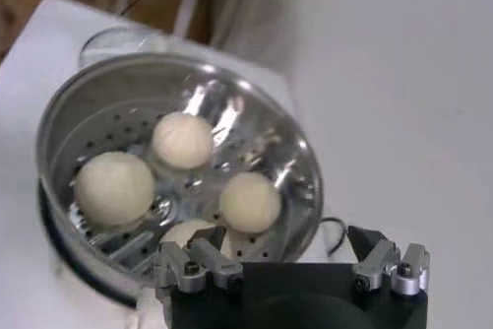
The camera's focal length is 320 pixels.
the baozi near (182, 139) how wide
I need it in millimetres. The width across the baozi near (182, 139) works out to 73 millimetres.
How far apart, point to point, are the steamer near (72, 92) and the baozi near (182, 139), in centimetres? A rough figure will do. Measured point to point, the steamer near (72, 92) and the baozi near (182, 139) are 12 centimetres apart.
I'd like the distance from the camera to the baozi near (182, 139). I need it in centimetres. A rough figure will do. From the lens, the baozi near (182, 139) is about 38 centimetres away.
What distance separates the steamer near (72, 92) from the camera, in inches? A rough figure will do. From where the picture was taken, the steamer near (72, 92) is about 12 inches away.
